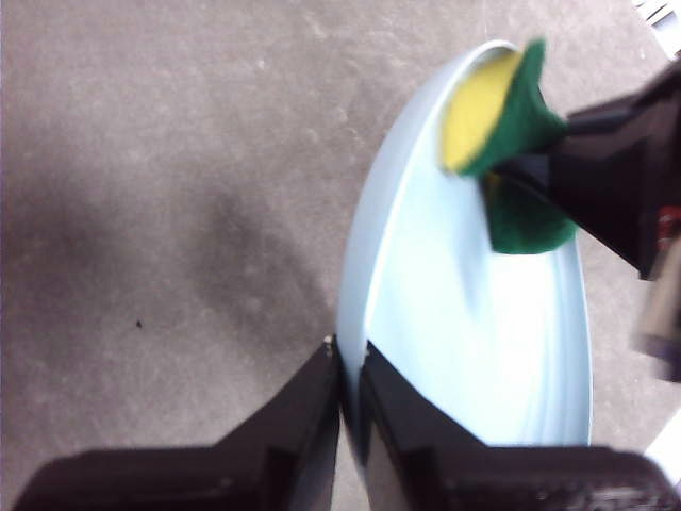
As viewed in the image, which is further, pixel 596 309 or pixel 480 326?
pixel 596 309

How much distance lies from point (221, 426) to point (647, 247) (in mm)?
215

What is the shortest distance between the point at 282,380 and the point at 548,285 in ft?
0.523

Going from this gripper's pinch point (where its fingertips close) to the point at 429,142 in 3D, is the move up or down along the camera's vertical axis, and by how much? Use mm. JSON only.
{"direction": "up", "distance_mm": 65}

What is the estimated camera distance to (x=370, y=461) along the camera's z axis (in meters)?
0.101

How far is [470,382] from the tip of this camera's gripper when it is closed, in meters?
0.084

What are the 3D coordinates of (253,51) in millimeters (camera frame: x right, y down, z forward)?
(-73, -157, 372)

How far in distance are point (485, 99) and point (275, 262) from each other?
0.177 metres

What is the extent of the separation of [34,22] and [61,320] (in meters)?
0.193

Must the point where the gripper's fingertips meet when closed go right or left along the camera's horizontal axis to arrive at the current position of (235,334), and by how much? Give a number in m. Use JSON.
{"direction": "left", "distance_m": 0.065}

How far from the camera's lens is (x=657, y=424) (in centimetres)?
42.4

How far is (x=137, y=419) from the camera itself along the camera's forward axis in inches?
9.54

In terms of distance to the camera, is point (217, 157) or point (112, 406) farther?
point (217, 157)

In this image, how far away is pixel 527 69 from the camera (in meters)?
0.171

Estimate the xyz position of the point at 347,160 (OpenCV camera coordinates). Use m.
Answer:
(-0.001, -0.074, 0.374)

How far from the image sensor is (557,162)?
190mm

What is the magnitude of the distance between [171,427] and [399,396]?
0.626 feet

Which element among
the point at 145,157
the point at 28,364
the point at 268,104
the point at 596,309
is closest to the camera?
the point at 28,364

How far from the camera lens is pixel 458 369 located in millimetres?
188

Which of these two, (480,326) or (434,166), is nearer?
(434,166)

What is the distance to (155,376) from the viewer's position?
25.3 centimetres

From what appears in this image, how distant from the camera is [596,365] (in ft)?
1.364

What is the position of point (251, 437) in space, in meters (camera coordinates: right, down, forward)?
(-0.016, 0.030, 0.081)

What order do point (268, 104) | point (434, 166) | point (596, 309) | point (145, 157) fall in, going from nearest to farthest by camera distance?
1. point (434, 166)
2. point (145, 157)
3. point (268, 104)
4. point (596, 309)

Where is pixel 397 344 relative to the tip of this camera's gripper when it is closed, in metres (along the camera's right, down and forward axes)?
(0.015, 0.001, 0.019)

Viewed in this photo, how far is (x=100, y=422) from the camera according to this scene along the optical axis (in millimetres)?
235

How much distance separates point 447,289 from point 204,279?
0.159 metres
